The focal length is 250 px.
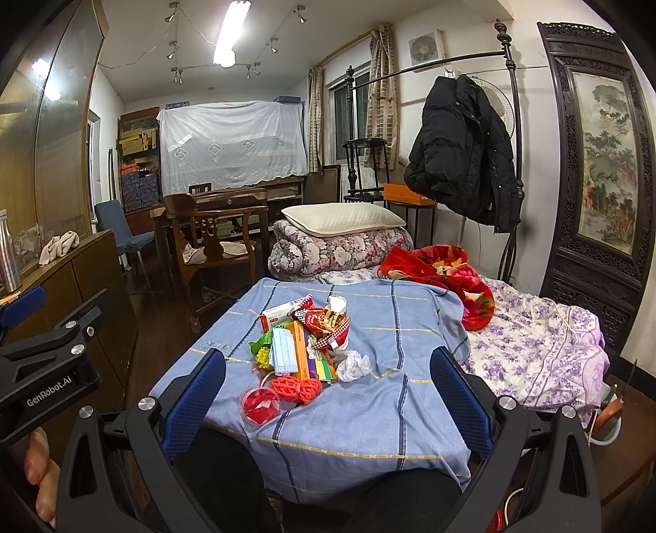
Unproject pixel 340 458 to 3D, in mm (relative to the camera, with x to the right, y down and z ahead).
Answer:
(13, 225, 260)

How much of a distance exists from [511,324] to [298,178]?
3.195m

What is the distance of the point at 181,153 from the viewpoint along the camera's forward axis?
7.941 ft

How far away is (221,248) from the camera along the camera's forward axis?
1.199 metres

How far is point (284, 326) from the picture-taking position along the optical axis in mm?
415

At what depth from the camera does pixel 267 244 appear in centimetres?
192.3

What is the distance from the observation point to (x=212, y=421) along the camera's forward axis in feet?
0.963

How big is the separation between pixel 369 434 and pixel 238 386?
215 millimetres

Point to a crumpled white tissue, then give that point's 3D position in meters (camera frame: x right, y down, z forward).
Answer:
(353, 366), at (0.035, 0.126, 0.352)

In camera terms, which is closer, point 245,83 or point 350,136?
point 350,136

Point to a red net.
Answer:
(296,388)

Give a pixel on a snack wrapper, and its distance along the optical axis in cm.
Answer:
[328,320], 40.3 cm

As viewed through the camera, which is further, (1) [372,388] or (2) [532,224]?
(2) [532,224]

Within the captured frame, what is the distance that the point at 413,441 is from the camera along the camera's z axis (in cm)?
26.2

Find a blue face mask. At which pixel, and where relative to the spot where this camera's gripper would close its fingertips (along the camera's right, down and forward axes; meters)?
[282,356], offset (-0.069, 0.074, 0.220)

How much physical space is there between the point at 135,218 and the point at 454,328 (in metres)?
3.340

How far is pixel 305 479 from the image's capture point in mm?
295

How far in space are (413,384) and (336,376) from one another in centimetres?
12.2

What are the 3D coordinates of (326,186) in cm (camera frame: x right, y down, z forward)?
(-3.5, -113.7, 293.4)

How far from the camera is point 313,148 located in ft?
9.510

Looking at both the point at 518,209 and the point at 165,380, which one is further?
the point at 518,209

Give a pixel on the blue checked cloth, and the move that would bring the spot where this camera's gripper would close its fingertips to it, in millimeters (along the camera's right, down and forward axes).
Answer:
(369, 410), offset (54, 146, 186)
